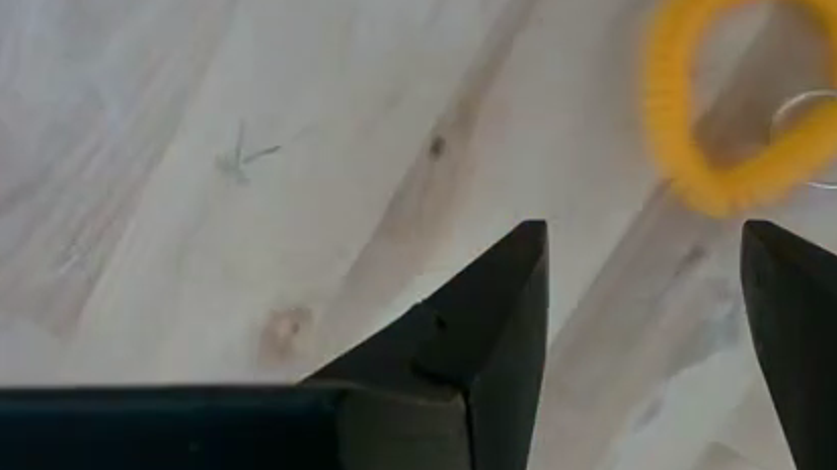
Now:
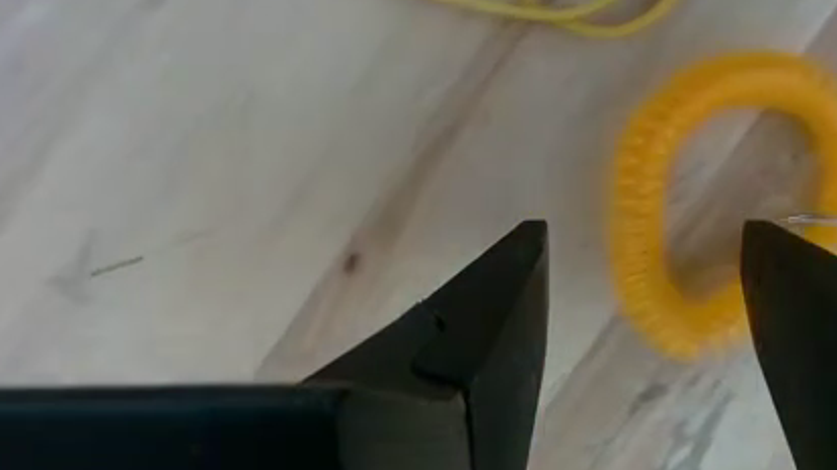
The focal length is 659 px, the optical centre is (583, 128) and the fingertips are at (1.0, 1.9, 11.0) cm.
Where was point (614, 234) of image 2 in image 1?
[650, 111]
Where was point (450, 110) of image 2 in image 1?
[510, 17]
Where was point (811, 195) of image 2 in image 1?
[829, 71]
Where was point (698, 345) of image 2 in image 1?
[730, 206]
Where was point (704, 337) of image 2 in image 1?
[735, 198]
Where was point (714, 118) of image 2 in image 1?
[735, 7]
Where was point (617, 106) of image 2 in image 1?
[648, 3]
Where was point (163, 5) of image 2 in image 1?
out of view
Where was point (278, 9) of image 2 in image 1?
out of view
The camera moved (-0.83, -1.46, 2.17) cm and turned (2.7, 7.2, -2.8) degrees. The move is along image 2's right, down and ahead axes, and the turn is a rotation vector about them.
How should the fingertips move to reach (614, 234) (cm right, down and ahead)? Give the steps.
Match in image 1: (650, 111)
Lens distortion: small
Without the rotation = (650, 111) rotated by (-2.7, -7.2, 2.8) degrees = (567, 143)
Parallax in y = 143 - 234 = -91 px
Pixels from centre = 143 - 128 = 15 px
Depth = (focal length · move down - pixels from centre · move ahead) / parallax = (659 · (-1.46) - 15 · 2.17) / (-91) = (-962.14 - 32.55) / (-91) = -994.69 / (-91) = 10.9 cm
Right of the camera = (x - centre x) · depth / focal length = (614 - 583) · 10.9 / 659 = 0.5 cm
Down from the camera = (y - centre y) · depth / focal length = (234 - 128) · 10.9 / 659 = 1.8 cm
Offset = (right, down, depth) - fingertips = (0.5, 1.8, 10.9) - (1.0, 1.9, 11.0) = (-0.5, -0.1, -0.1) cm
Would closing now pinch that exact spot? yes
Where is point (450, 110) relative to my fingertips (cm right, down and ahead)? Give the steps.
Match in image 1: (510, 17)
Lens distortion: small
Without the rotation = (510, 17) rotated by (-2.7, -7.2, 2.8) degrees = (430, 41)
Parallax in y = 41 - 110 = -69 px
Pixels from centre = 41 - 128 = -87 px
Depth = (focal length · move down - pixels from centre · move ahead) / parallax = (659 · (-1.46) - (-87) · 2.17) / (-69) = (-962.14 - (-188.79)) / (-69) = -773.35 / (-69) = 11.2 cm
Right of the camera = (x - centre x) · depth / focal length = (450 - 583) · 11.2 / 659 = -2.3 cm
Down from the camera = (y - centre y) · depth / focal length = (110 - 128) · 11.2 / 659 = -0.3 cm
Offset = (right, down, depth) - fingertips = (-2.3, -0.3, 11.2) - (1.0, 1.9, 11.0) = (-3.3, -2.2, 0.2) cm
Would closing now pinch that exact spot? no
